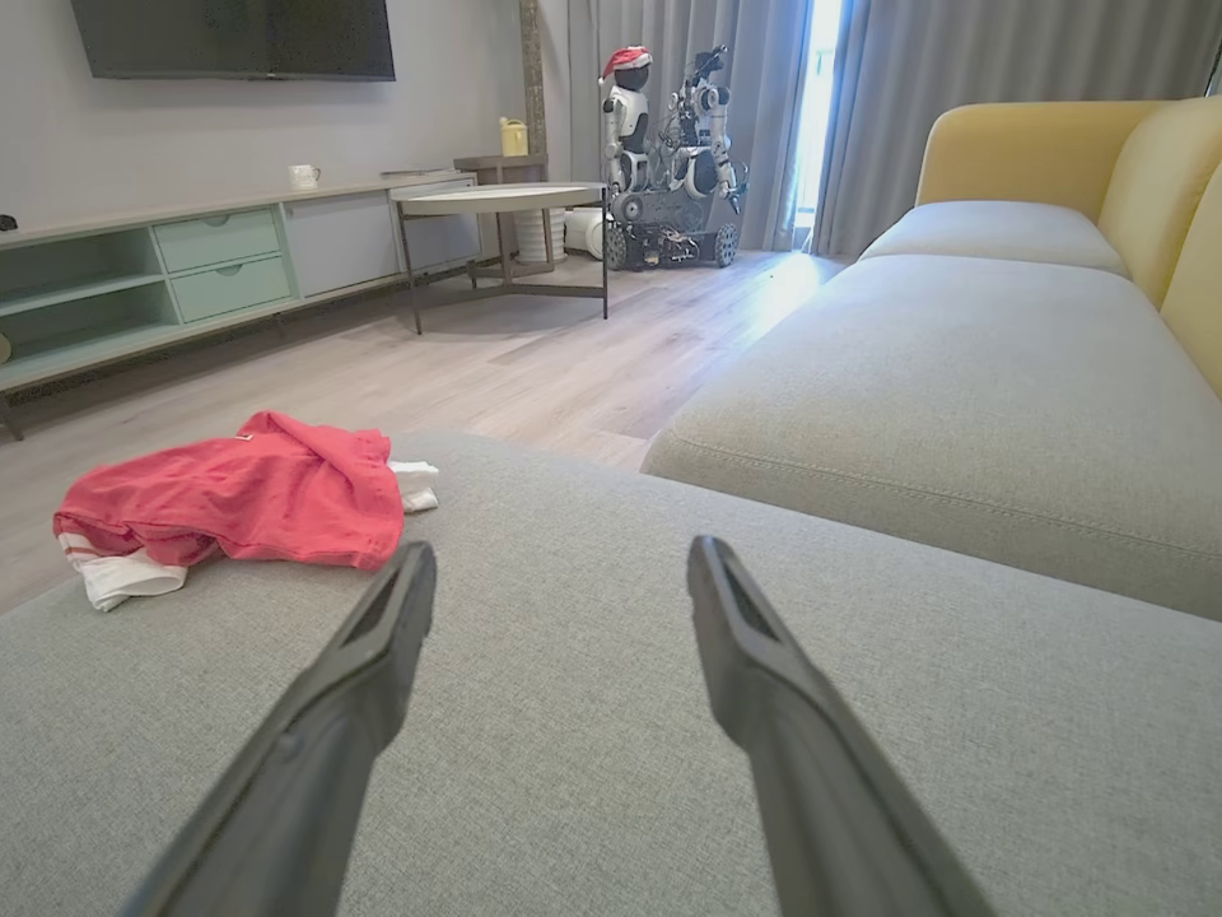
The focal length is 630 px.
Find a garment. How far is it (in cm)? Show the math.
Location: (246, 490)
Edge pixels: (72, 487), (400, 492)
Span in the image = √((400 − 72)² + (492 − 487)²) = 328 px
True span ≈ 22.4 cm
Distance from the camera = focal length × true span / span in the image = 630 × 22.4 / 328 = 43.0 cm
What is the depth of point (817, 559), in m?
0.393
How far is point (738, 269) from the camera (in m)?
3.166
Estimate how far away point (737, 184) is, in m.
3.197
